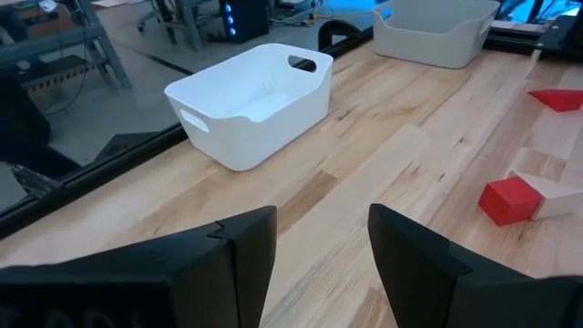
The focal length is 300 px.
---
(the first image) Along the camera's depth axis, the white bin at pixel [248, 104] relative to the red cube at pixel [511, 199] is farther.
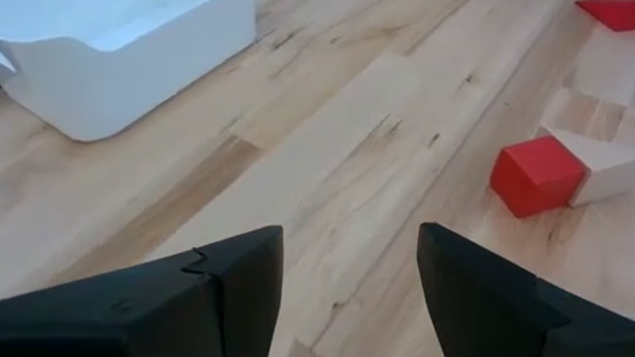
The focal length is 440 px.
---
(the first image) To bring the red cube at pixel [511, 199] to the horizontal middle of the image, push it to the left.
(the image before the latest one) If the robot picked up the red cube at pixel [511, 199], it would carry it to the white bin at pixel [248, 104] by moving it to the left in the frame.
